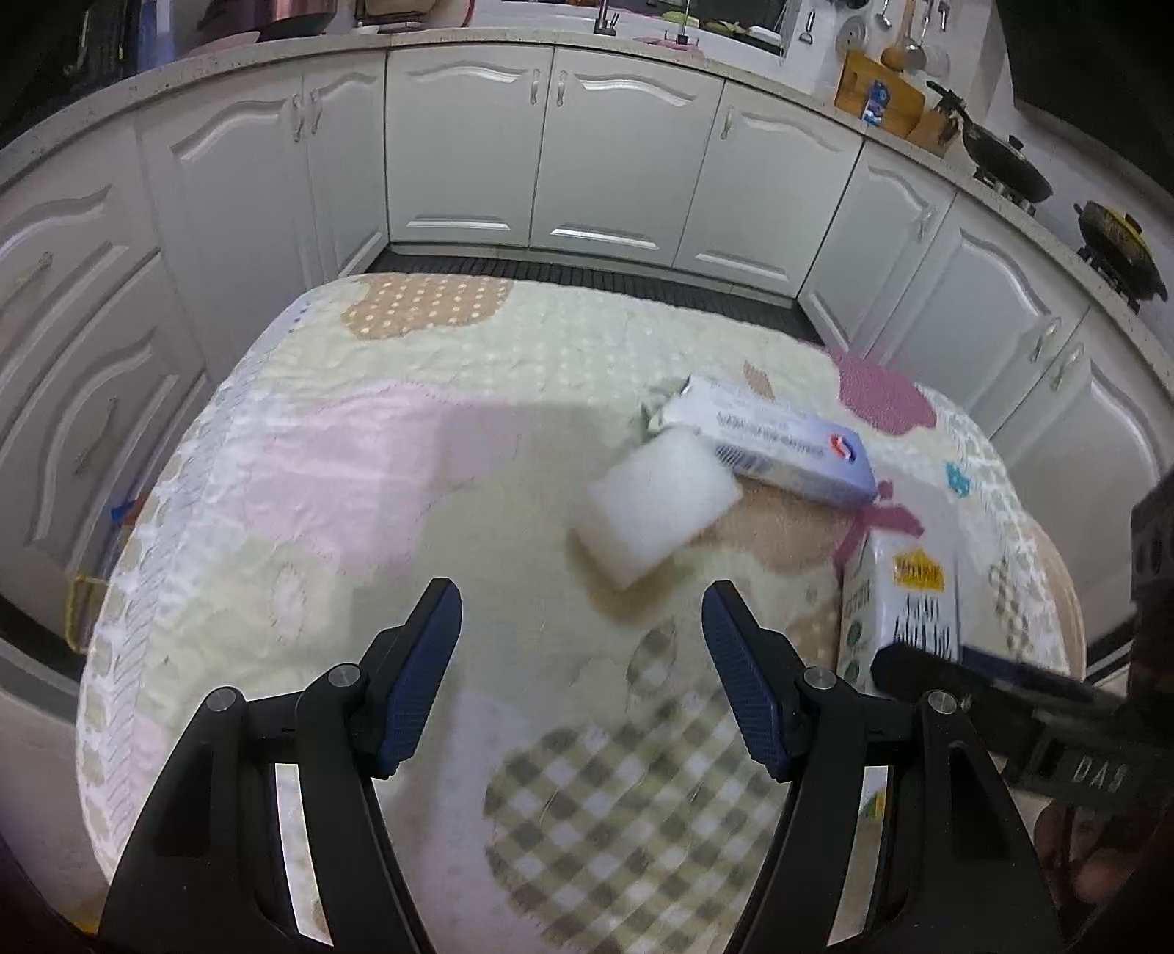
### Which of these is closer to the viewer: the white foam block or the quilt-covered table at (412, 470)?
For the white foam block versus the quilt-covered table, closer to the camera is the white foam block.

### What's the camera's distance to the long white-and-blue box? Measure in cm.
The estimated depth of the long white-and-blue box from the camera is 18.9 cm.

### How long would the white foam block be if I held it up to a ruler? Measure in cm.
Lengthwise, the white foam block comes in at around 6.2 cm.

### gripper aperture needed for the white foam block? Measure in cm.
The true width of the white foam block is 3.8 cm.

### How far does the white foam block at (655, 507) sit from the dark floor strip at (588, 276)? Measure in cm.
The straight-line distance between the dark floor strip and the white foam block is 130.6 cm.

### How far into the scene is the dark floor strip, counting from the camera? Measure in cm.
The camera is separated from the dark floor strip by 129.4 cm.

